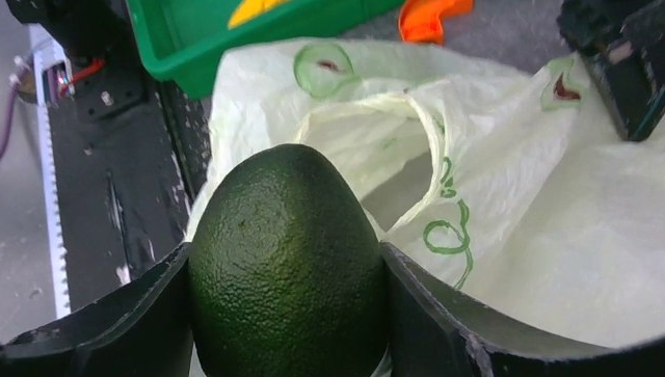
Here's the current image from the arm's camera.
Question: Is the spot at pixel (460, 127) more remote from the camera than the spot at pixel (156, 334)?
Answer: yes

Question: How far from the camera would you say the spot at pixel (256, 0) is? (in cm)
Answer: about 37.8 cm

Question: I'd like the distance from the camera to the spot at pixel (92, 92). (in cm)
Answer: about 41.4 cm

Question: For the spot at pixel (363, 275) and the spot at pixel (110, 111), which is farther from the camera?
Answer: the spot at pixel (110, 111)

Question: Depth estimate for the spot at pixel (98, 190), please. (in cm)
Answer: about 37.3 cm

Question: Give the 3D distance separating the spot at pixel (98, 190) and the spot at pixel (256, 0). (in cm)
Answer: about 21.2 cm

